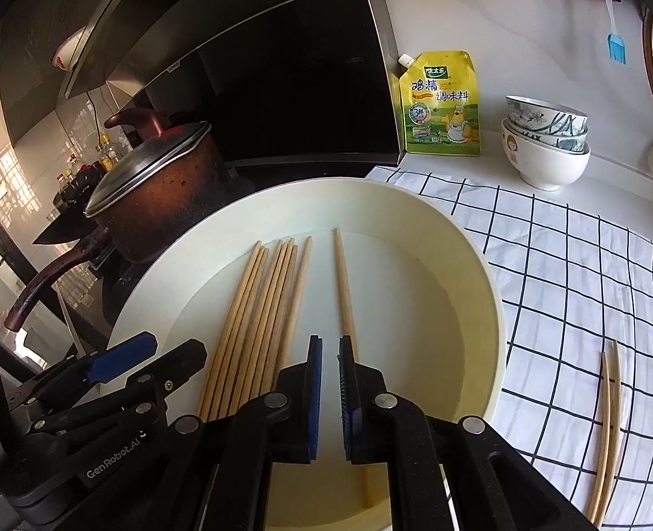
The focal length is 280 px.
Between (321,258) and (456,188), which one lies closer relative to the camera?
(321,258)

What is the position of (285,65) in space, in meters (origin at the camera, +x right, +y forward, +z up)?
(-0.067, 0.366, 0.325)

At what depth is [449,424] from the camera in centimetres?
6.7

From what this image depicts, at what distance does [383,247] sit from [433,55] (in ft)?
1.116

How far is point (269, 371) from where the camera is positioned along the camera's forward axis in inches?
7.45

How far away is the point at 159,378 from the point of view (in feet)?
0.350

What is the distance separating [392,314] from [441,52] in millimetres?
404

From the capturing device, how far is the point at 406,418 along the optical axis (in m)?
0.067

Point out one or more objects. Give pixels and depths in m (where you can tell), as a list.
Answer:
- white round tray [487, 299]: 0.132 m
- brown lidded pot [154, 194]: 0.236 m
- checked cloth [578, 290]
- yellow seasoning pouch [441, 103]: 0.360 m

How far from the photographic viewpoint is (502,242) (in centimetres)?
25.0

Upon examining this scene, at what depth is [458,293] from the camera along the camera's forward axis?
0.178m

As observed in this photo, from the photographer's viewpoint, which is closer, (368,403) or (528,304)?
(368,403)

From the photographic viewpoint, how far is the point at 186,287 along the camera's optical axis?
26.7 cm

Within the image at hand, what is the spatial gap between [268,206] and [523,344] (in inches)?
10.41

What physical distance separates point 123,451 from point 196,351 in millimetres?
80

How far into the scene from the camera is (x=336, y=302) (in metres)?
0.223

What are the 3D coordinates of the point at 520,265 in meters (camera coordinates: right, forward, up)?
(0.187, 0.225, 0.003)

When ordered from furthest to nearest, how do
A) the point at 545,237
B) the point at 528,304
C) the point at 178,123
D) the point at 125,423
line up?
the point at 178,123 → the point at 545,237 → the point at 528,304 → the point at 125,423
